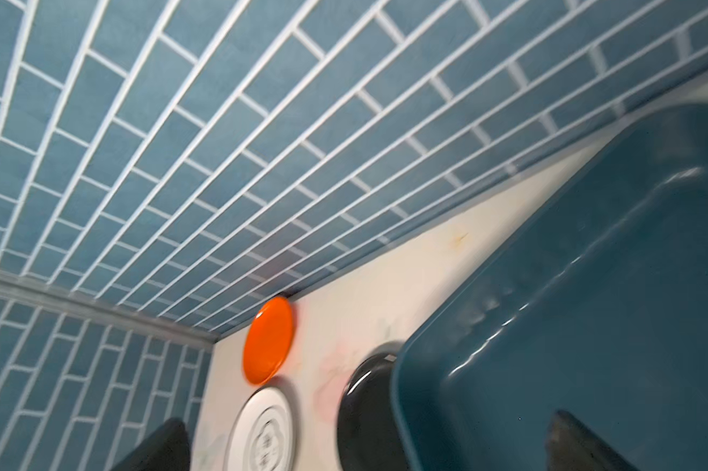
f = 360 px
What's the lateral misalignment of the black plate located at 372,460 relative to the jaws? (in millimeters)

right: 16 millimeters

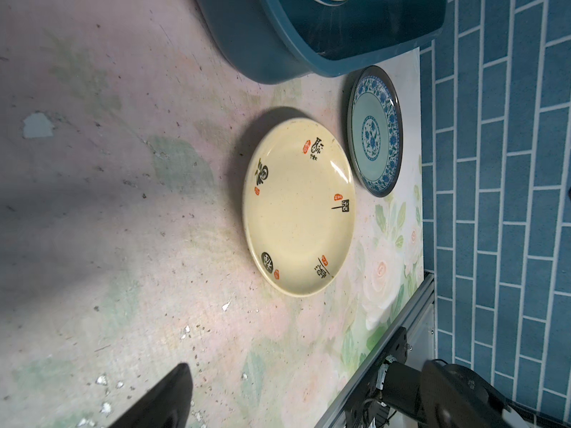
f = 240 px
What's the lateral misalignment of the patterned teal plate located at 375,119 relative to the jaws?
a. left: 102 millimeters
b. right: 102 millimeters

b. right: 102 millimeters

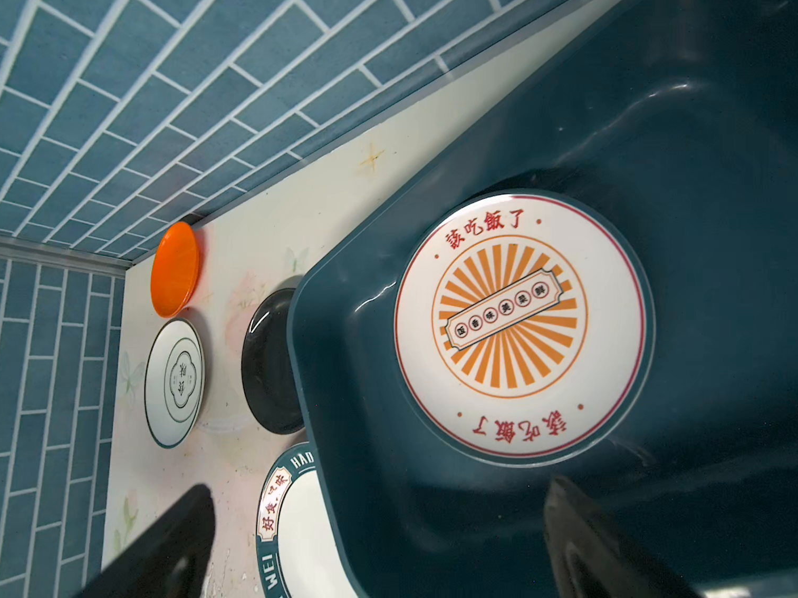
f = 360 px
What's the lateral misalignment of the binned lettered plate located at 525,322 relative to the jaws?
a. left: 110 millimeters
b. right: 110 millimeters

b. right: 110 millimeters

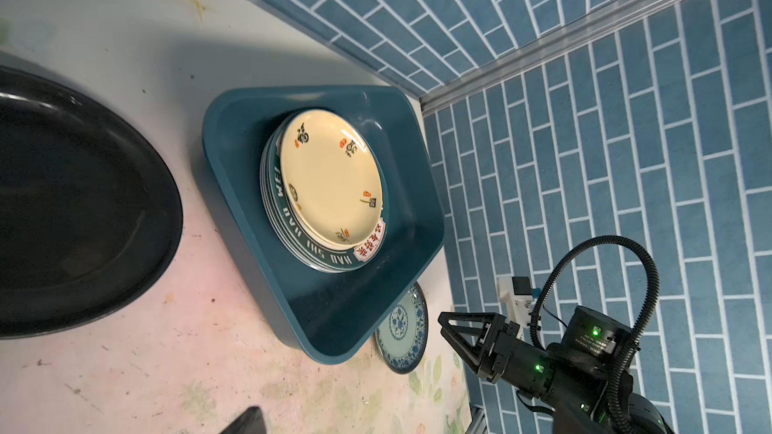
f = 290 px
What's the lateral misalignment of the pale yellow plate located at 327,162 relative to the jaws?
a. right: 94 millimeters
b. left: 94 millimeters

b. left: 94 millimeters

